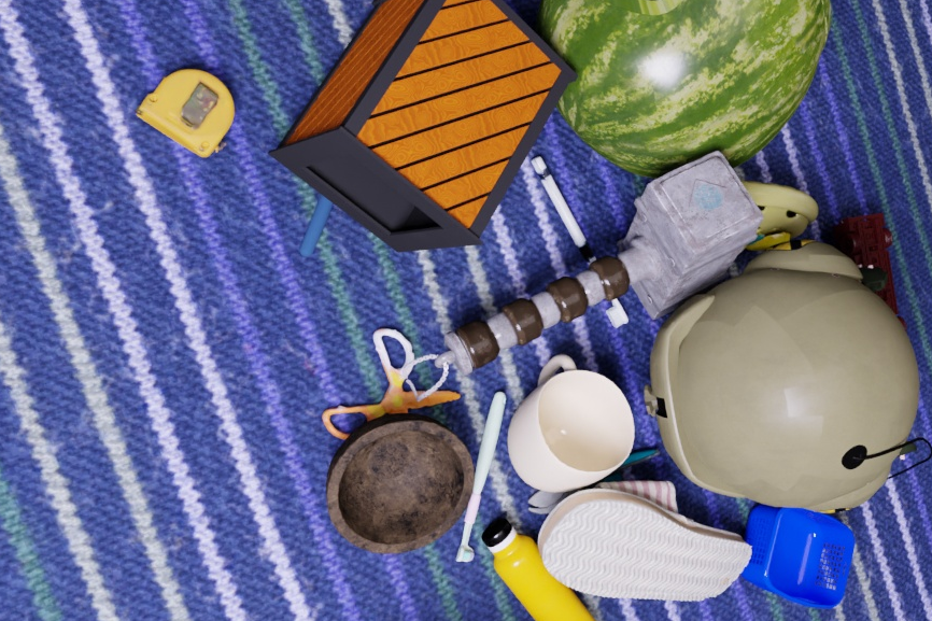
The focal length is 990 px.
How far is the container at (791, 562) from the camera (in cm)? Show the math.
Edges: (744, 537), (852, 561)
Real size across the view ≈ 11.6 cm
Apparent size = √((852 - 744)² + (561 - 537)²) = 111 px
Depth = focal length × real size / apparent size = 990 × 11.6 / 111 = 103.5 cm
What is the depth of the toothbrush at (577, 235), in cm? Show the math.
Edges: (537, 155), (622, 325)
Real size across the view ≈ 18.5 cm
Apparent size = √((622 - 537)² + (325 - 155)²) = 190 px
Depth = focal length × real size / apparent size = 990 × 18.5 / 190 = 96.4 cm
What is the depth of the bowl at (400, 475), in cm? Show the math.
Edges: (326, 483), (473, 483)
Real size across the view ≈ 12.3 cm
Apparent size = 473 - 326 = 147 px
Depth = focal length × real size / apparent size = 990 × 12.3 / 147 = 82.8 cm
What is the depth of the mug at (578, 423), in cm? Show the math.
Edges: (606, 377), (534, 489)
Real size across the view ≈ 12.0 cm
Apparent size = √((606 - 534)² + (489 - 377)²) = 133 px
Depth = focal length × real size / apparent size = 990 × 12.0 / 133 = 89.3 cm
